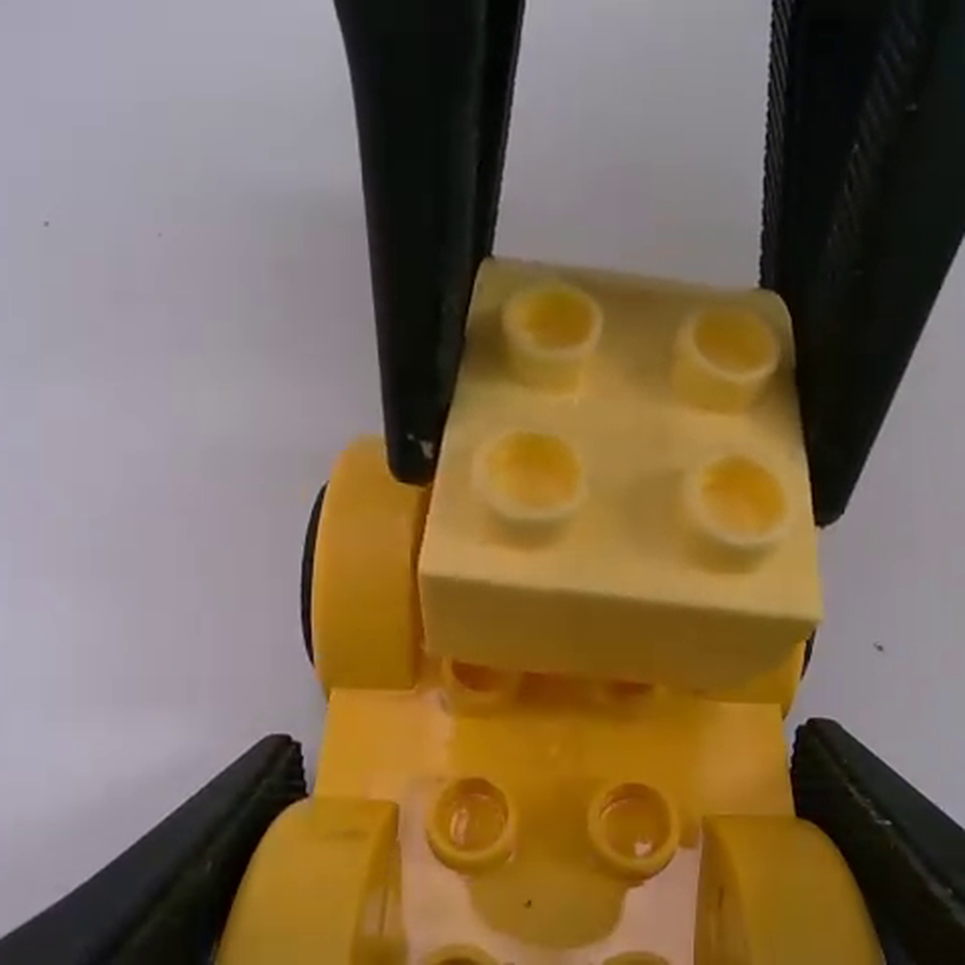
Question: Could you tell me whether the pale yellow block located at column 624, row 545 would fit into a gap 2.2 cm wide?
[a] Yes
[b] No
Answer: b

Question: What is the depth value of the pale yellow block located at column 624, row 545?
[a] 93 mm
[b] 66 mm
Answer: b

